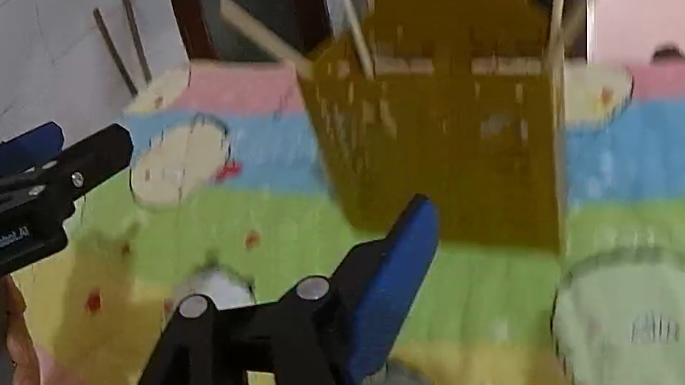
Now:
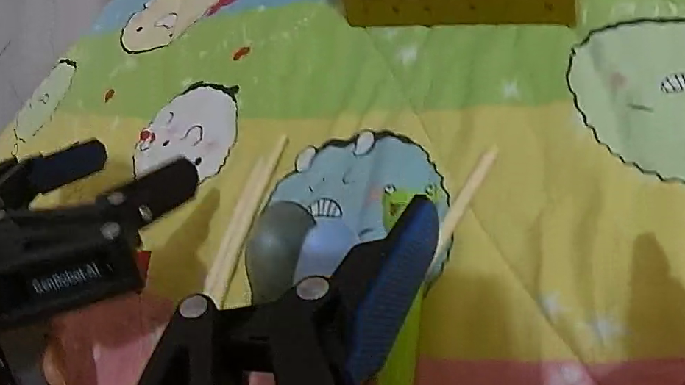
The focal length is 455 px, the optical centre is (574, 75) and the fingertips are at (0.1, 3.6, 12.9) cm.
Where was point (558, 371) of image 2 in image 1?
out of view
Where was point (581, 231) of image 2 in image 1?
out of view
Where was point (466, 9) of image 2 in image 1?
[461, 234]
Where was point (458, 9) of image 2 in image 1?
[454, 232]
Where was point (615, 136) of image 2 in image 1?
[589, 379]
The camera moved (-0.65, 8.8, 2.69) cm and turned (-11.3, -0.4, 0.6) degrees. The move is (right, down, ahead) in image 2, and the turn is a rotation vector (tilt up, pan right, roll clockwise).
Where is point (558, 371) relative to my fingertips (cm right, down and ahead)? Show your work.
Match in image 1: out of view, so can't triangulate
Depth by eye ≈ 11.8 cm
Right of the camera ≈ -0.5 cm
Down from the camera ≈ 9.1 cm
Offset = (right, down, depth) - fingertips = (-0.5, 9.1, 11.8) - (0.1, 3.6, 12.9) = (-0.6, 5.5, -1.1) cm
Between the fingers? no
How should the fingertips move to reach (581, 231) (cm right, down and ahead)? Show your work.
Match in image 1: out of view, so can't triangulate
Depth by eye ≈ 15.9 cm
Right of the camera ≈ 0.2 cm
Down from the camera ≈ 5.7 cm
Offset = (right, down, depth) - fingertips = (0.2, 5.7, 15.9) - (0.1, 3.6, 12.9) = (0.1, 2.1, 3.0) cm
Between the fingers? no
